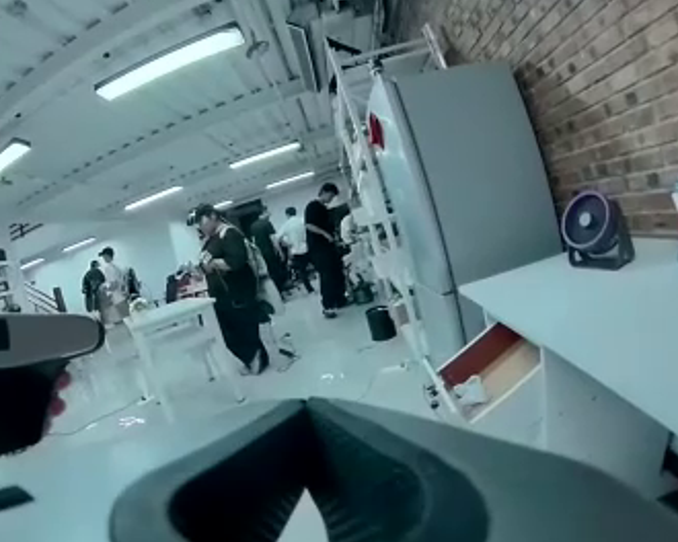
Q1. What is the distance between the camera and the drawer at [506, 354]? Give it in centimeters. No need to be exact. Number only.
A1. 91

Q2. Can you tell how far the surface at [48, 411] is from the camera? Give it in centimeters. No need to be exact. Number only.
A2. 15

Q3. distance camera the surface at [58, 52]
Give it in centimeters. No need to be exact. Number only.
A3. 140

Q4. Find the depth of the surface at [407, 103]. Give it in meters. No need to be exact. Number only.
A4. 1.03

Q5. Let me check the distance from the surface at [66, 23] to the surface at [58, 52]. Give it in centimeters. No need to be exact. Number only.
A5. 26

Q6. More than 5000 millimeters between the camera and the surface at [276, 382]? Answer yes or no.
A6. no

